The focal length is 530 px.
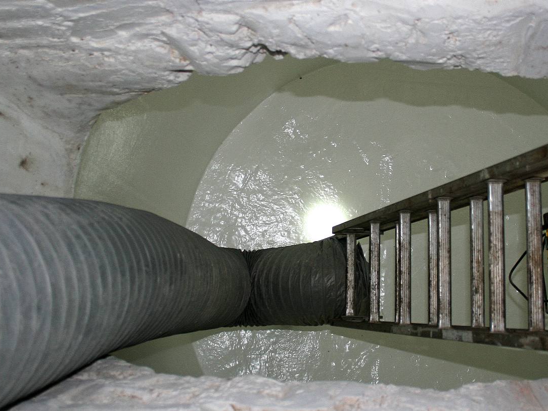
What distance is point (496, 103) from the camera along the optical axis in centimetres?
239

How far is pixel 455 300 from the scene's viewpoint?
232 centimetres

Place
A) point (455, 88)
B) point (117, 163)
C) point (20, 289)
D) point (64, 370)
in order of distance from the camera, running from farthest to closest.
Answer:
1. point (455, 88)
2. point (117, 163)
3. point (64, 370)
4. point (20, 289)

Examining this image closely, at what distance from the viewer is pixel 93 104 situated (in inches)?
60.6

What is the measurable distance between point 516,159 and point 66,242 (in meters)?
0.85

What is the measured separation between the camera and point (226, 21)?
107 centimetres

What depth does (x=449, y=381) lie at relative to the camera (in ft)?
7.52

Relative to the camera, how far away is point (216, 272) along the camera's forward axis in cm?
146

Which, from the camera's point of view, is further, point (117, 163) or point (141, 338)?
point (117, 163)

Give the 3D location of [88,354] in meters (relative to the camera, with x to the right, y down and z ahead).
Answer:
(-0.34, 0.28, 1.04)

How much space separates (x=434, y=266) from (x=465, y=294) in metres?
1.13

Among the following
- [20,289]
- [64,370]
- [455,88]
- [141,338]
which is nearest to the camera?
[20,289]

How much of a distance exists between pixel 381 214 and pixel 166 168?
1.08 metres

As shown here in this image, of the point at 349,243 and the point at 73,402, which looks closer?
the point at 73,402

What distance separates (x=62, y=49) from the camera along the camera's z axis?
1.25m

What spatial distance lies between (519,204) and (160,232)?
1.75 metres

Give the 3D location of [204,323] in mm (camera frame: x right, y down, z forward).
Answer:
(-194, 333, 1530)

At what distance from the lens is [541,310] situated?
1.02 meters

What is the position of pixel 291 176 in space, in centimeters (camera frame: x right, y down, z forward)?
(9, -14, 255)

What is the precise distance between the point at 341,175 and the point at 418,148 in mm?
388

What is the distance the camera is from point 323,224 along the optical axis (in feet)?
8.20

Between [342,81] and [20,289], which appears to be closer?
[20,289]

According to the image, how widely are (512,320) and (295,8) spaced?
1.86m
